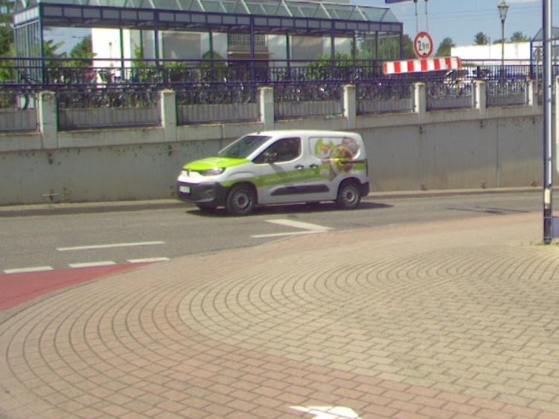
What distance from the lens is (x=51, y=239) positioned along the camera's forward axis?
12.3 meters

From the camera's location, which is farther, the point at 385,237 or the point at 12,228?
the point at 12,228

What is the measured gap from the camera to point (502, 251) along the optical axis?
8.66 meters

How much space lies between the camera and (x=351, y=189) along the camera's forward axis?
17324mm

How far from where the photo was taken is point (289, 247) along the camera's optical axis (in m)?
10.8

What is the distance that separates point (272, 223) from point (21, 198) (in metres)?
5.44

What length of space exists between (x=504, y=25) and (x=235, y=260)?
24.6 m

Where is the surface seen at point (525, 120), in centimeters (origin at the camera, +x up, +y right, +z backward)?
(286, 839, -2374)

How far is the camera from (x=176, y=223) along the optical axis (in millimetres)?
14690

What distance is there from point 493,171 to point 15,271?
17256mm

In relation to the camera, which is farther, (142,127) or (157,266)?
(142,127)

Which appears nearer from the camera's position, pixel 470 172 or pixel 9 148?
pixel 9 148

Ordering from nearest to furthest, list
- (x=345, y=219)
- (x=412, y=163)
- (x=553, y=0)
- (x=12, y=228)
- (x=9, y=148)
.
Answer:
(x=553, y=0) → (x=12, y=228) → (x=345, y=219) → (x=9, y=148) → (x=412, y=163)

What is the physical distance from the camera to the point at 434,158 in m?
21.9

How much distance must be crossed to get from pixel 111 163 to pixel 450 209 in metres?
7.91

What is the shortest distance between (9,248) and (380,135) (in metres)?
11.9

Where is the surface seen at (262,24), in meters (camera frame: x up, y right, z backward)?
(5.20, -0.48, -21.41)

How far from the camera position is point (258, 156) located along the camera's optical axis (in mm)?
16078

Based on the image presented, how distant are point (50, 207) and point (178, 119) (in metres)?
3.37

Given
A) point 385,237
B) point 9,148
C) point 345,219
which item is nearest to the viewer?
point 385,237

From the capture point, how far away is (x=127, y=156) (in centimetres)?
1748

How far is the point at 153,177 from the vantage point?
702 inches

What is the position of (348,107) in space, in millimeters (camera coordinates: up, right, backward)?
(2726, 1925, -20097)
